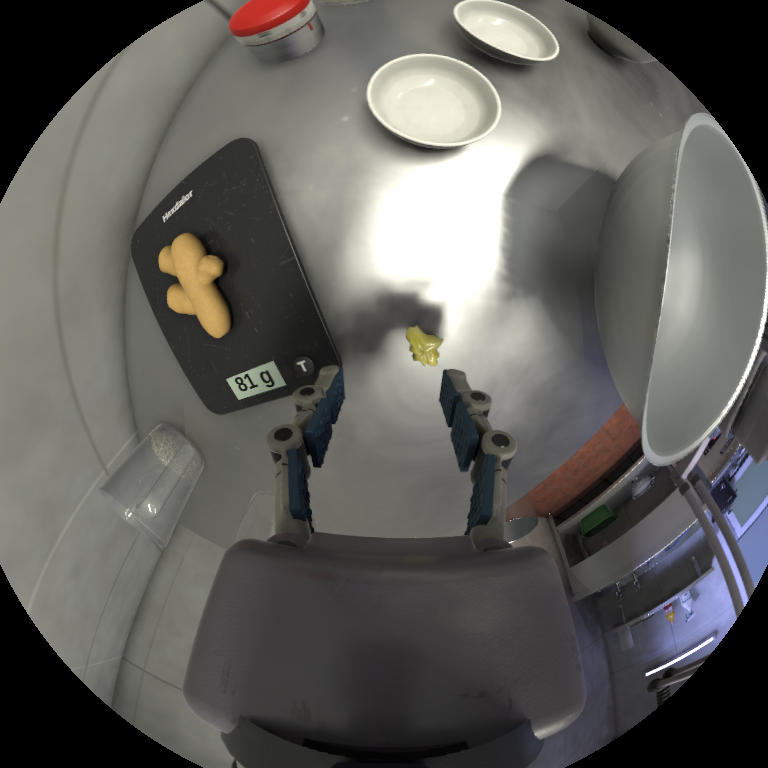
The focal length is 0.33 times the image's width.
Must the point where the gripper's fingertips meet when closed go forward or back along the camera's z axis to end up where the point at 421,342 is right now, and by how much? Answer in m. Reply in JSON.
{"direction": "forward", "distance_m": 0.055}

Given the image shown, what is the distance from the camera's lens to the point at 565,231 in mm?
143

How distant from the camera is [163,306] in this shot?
170 mm

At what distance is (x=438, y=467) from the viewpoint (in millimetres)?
279

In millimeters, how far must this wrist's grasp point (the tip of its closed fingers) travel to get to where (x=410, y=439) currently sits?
129

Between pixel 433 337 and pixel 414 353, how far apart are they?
20mm

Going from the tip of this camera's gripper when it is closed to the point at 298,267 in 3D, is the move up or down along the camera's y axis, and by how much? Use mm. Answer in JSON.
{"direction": "up", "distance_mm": 88}

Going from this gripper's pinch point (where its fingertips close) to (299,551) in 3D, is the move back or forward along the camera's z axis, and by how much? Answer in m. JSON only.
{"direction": "back", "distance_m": 0.096}

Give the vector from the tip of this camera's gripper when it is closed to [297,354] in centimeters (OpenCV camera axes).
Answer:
(-7.3, -3.1, 5.3)

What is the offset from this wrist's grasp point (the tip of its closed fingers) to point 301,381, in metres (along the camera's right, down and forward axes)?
(-0.073, -0.010, 0.066)

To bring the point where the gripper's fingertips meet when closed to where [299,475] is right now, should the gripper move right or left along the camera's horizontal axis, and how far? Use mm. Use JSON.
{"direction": "left", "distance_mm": 34}

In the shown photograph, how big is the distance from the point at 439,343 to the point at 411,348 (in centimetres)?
2.3

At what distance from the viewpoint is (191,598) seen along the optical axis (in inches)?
17.16

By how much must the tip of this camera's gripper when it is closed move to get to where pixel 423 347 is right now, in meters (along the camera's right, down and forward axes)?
(0.026, -0.036, 0.056)

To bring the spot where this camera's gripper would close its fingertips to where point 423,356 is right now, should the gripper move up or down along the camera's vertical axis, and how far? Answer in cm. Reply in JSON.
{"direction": "up", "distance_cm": 2.9}

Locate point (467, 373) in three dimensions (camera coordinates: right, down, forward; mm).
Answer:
(73, -9, 215)

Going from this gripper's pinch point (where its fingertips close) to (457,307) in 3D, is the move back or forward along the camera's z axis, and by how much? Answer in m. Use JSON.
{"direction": "forward", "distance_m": 0.046}

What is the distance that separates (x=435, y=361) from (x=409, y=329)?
0.108 feet

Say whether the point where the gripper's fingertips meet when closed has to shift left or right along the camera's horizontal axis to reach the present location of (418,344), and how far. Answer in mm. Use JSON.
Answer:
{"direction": "right", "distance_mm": 22}

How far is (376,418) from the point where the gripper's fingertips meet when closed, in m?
0.11
